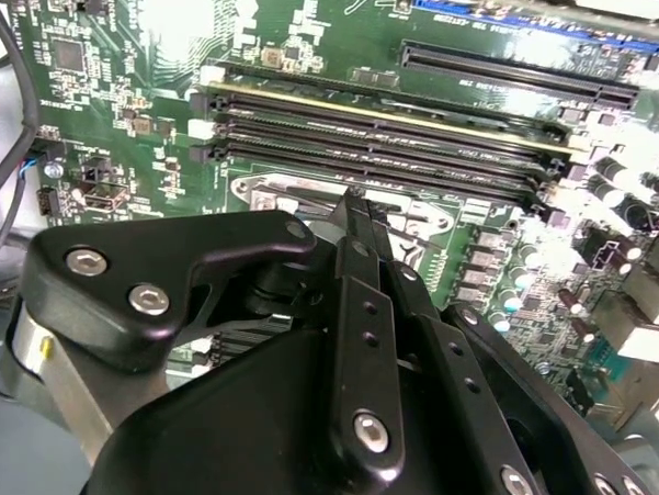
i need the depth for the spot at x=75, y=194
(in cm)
about 19.1 cm
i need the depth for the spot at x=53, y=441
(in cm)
about 20.5 cm
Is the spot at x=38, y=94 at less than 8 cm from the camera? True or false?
false
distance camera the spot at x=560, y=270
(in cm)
about 21.3 cm
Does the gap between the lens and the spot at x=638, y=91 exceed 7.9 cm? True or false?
true
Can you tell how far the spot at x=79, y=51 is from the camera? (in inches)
about 6.8 in
